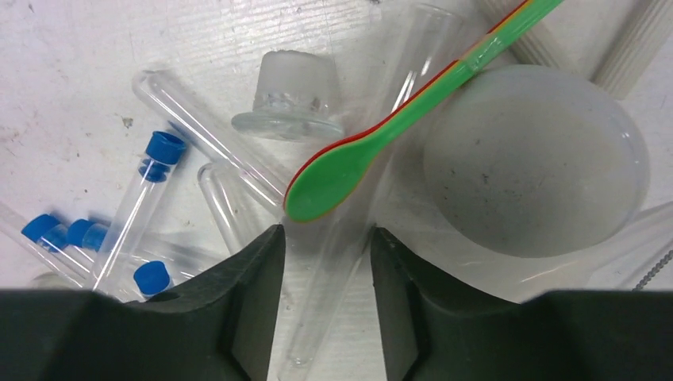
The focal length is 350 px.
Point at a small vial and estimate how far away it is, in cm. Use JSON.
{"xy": [152, 281], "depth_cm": 14.7}
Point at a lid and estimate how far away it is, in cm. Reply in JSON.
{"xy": [45, 221], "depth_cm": 15.9}
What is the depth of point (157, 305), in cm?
6.4
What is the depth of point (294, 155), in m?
0.14
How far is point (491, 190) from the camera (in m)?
0.10
